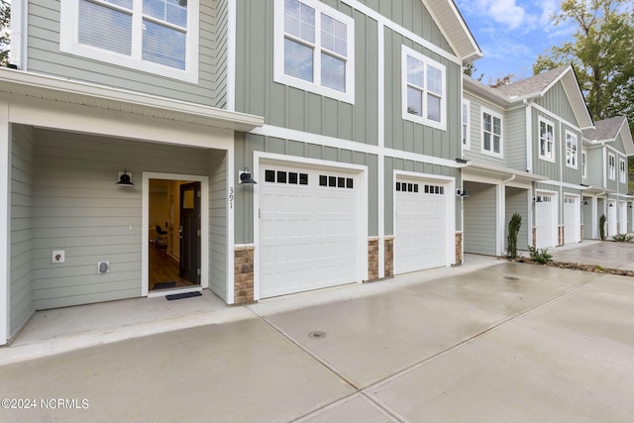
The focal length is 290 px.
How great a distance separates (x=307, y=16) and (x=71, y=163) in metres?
4.92

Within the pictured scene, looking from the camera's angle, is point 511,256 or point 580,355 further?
point 511,256

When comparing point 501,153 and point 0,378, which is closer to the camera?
point 0,378

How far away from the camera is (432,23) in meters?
7.90

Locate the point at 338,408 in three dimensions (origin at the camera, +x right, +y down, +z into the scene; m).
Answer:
(0.17, 1.59, 2.36)

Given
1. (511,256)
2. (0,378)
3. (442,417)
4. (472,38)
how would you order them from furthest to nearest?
1. (511,256)
2. (472,38)
3. (0,378)
4. (442,417)

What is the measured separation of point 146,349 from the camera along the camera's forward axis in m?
3.33

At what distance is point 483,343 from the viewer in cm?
355

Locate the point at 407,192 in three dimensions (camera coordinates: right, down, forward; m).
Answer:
(2.33, -0.48, 7.49)

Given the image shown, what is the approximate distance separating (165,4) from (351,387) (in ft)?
20.3

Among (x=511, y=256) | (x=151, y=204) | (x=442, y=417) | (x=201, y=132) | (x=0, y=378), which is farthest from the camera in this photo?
(x=151, y=204)

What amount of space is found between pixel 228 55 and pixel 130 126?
191 centimetres

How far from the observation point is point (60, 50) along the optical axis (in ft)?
13.4

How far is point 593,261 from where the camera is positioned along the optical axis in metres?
9.39

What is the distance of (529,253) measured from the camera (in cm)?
1082

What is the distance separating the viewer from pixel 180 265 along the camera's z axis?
6.64m

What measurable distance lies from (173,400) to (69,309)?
134 inches

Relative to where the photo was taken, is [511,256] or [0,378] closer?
[0,378]

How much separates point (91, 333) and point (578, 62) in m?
33.3

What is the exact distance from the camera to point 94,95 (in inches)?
135

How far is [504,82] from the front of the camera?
76.7 feet

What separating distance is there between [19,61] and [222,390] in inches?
189

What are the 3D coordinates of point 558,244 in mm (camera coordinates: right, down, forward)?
(10845, 1470, 13117)
